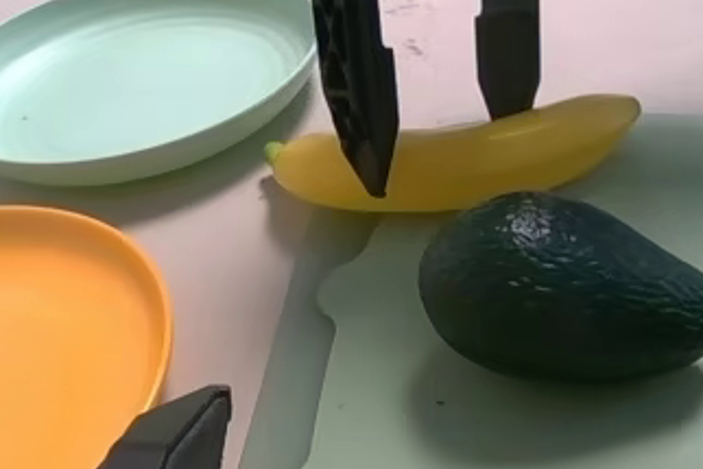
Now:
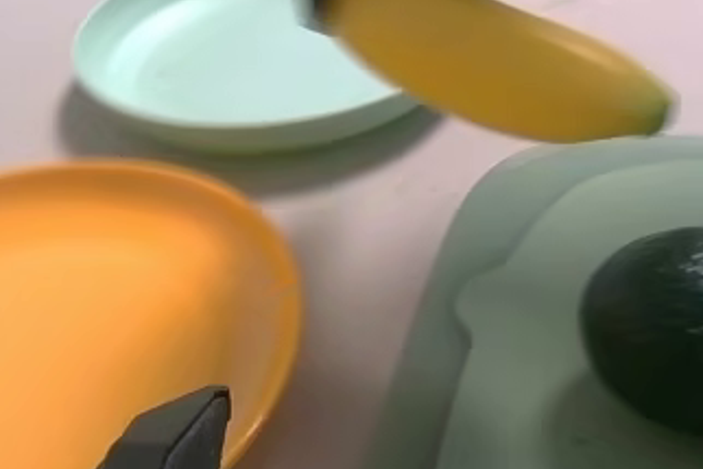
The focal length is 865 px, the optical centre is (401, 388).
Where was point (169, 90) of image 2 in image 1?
[32, 134]
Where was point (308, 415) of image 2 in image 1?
hidden
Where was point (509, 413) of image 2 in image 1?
[376, 385]
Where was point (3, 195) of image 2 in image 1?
out of view
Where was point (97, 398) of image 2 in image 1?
out of view
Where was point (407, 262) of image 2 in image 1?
[273, 265]
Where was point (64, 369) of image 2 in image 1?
out of view
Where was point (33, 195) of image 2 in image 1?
out of view
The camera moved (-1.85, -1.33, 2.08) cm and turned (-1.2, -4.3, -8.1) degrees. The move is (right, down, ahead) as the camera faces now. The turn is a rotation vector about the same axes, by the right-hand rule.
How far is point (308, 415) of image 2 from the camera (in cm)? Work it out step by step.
Match in image 1: hidden, so can't triangulate
Depth ~ 26.2 cm
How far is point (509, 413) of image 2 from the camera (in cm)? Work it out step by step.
Match in image 1: (376, 385)
Lens distortion: small
With the camera's turn undone = (376, 385) rotated by (1.2, 4.3, 8.1) degrees = (443, 368)
Parallax in x = 443 - 509 = -66 px
Pixels from centre = 443 - 401 = 42 px
Depth = (focal length * move right - pixels from centre * move ahead) / parallax = (865 * (-1.85) - 42 * 2.08) / (-66) = (-1600.25 - 87.36) / (-66) = -1687.61 / (-66) = 25.6 cm
